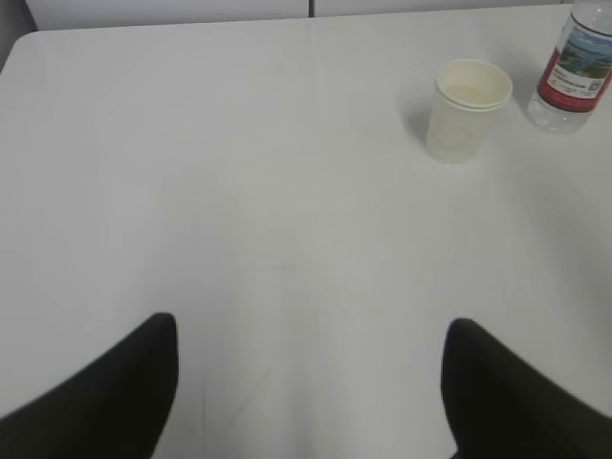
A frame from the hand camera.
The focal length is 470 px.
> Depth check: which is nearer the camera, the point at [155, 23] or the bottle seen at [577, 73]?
The bottle seen at [577, 73]
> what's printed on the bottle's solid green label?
The label isn't solid green, it's mostly red with a picture.
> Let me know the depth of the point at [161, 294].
Approximately 39 cm
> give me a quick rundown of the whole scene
A mostly bare white tabletop seen from above, with a pale cylindrical cup-like object and a clear labelled bottle near the top right. Two dark, blurry gripper fingers poke in from the bottom corners.
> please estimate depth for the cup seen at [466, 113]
Approximately 44 cm
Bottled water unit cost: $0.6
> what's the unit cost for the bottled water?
$0.6
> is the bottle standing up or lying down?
Standing upright
